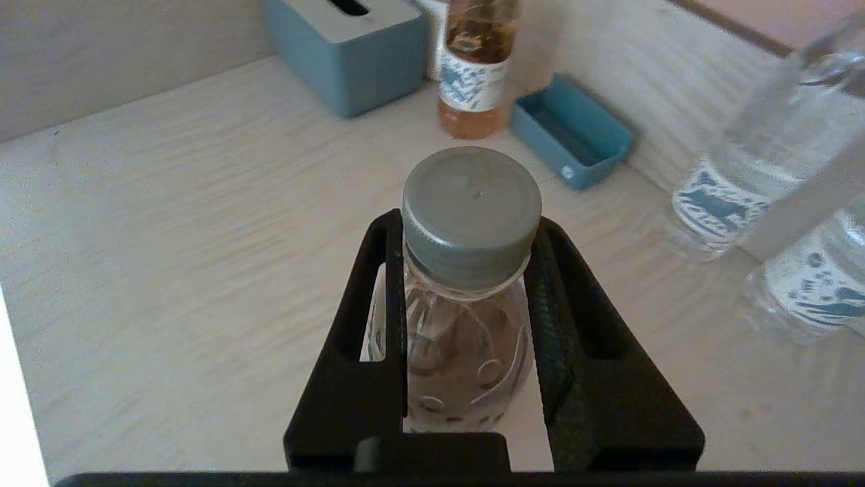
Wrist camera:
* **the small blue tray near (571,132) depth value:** 44.6 centimetres.
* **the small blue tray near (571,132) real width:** 7.7 centimetres.
